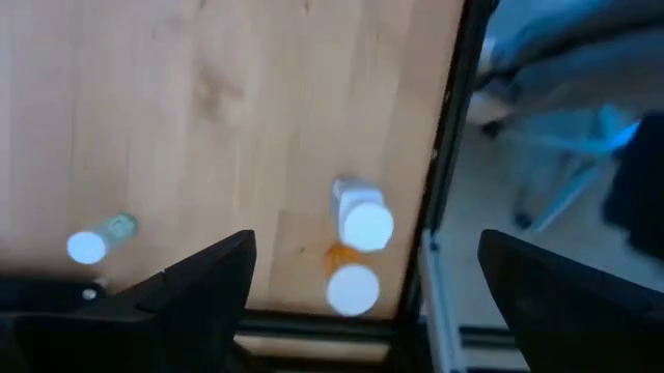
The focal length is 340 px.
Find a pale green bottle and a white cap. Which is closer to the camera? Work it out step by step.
Pale green bottle: at (99, 240), depth: about 25.4 cm
White cap: at (353, 288), depth: about 28.5 cm
Depths: 25.4 < 28.5
Closer: pale green bottle
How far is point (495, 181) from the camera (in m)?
1.08
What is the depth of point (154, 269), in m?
0.33
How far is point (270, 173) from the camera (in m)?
0.32
